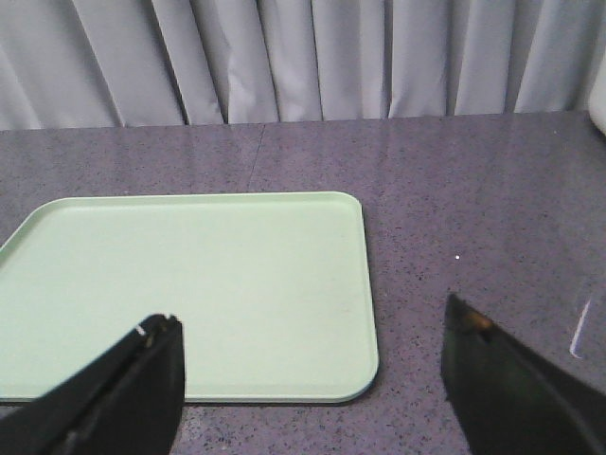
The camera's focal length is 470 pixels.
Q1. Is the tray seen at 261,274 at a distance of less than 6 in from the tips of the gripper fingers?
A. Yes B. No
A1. B

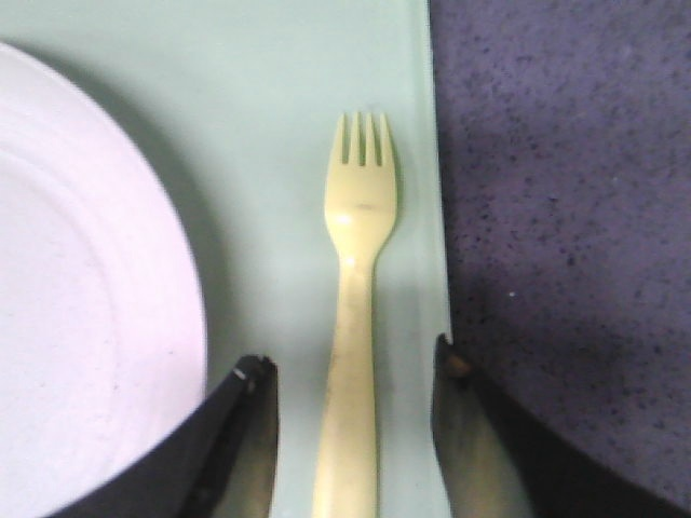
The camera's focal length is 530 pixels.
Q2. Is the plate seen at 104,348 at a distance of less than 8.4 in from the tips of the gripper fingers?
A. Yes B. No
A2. A

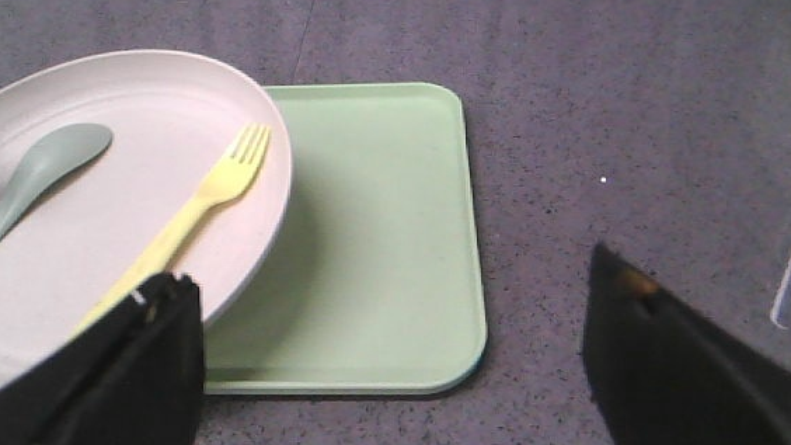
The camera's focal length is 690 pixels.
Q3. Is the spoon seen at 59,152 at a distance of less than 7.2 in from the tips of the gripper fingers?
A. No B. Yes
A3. A

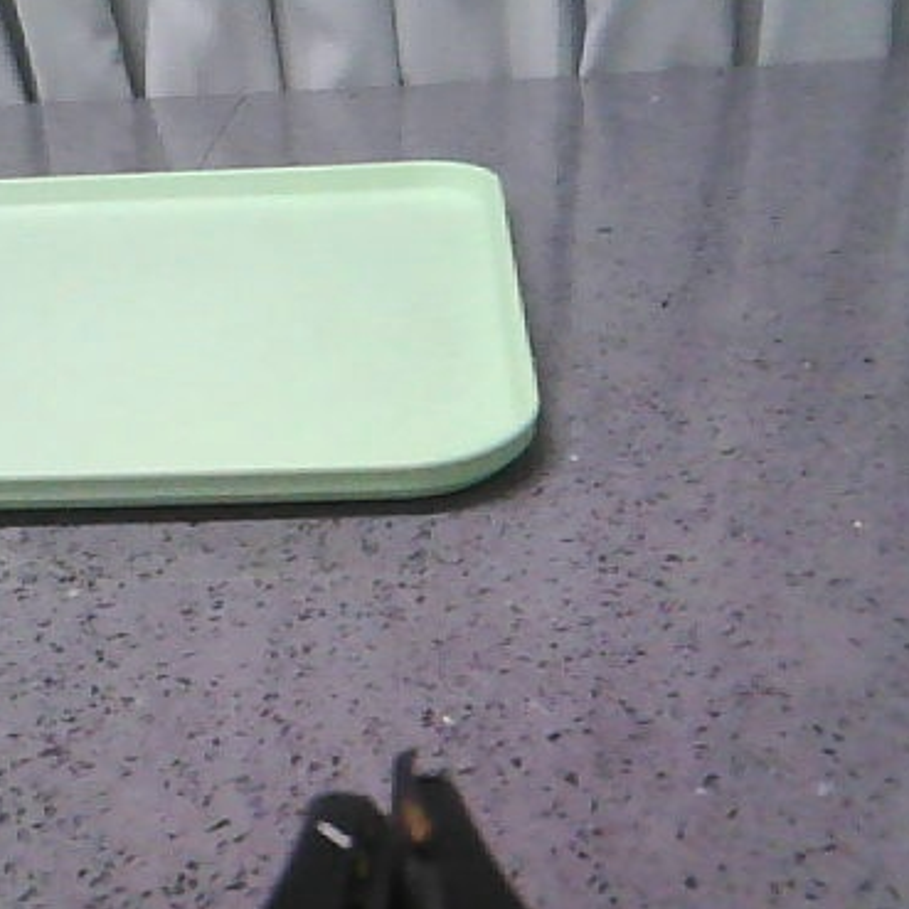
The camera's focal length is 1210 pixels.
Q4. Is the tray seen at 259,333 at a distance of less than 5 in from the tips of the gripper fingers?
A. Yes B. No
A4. B

